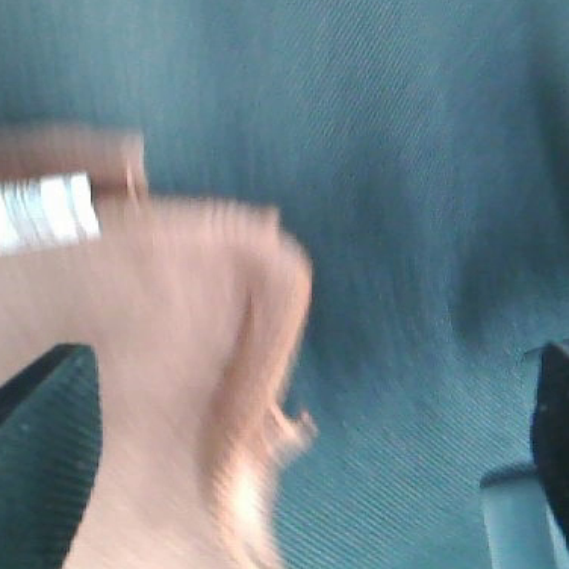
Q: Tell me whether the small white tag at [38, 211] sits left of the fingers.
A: yes
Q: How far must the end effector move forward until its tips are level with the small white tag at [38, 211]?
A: Approximately 0.092 m.
